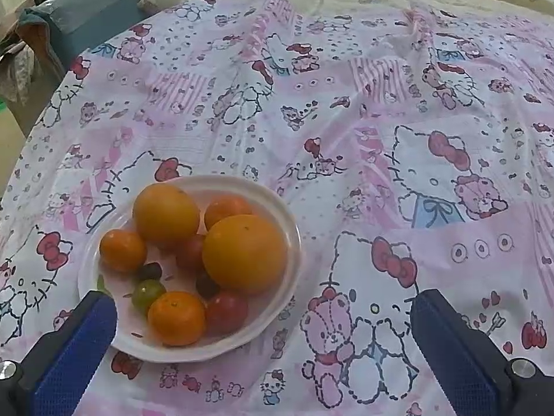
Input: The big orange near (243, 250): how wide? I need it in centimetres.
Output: 6.3cm
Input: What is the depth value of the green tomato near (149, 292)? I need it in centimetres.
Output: 27.1cm
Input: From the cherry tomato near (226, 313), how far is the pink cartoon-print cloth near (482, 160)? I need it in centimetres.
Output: 30.2cm
